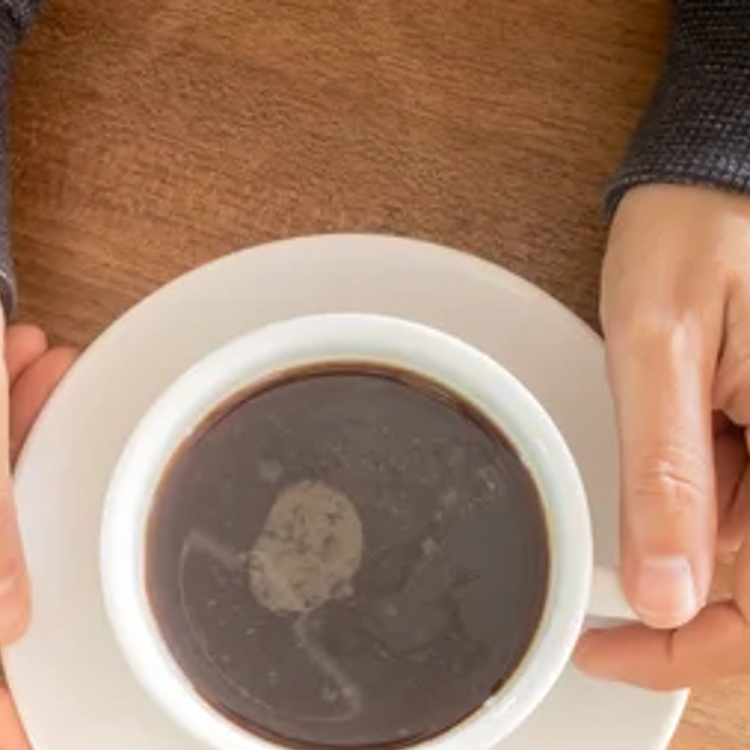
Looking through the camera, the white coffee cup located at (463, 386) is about 47.6 centimetres away.
